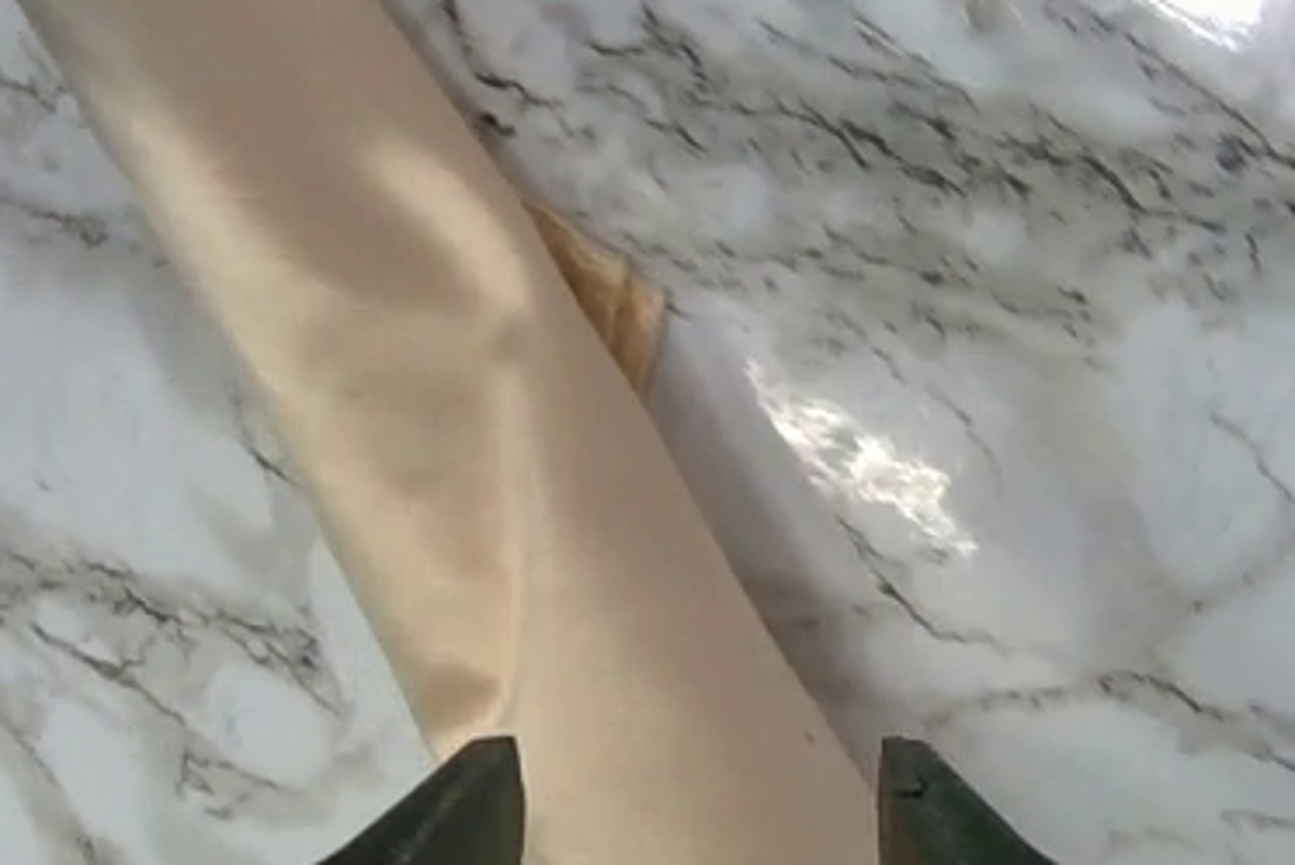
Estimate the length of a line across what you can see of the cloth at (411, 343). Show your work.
True size ≈ 5.2 cm
Endpoints: (278, 422), (550, 262)
Size in the image = √((550 - 278)² + (422 - 262)²) = 316 px
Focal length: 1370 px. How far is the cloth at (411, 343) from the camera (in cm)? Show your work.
Depth = focal length · true size / size in the image = 1370 · 5.2 / 316 = 22.5 cm
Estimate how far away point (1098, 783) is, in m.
0.215
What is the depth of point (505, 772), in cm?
14.3
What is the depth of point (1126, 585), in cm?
20.5
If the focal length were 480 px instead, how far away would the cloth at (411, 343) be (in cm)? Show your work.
Depth = focal length · true size / size in the image = 480 · 5.2 / 316 = 7.9 cm
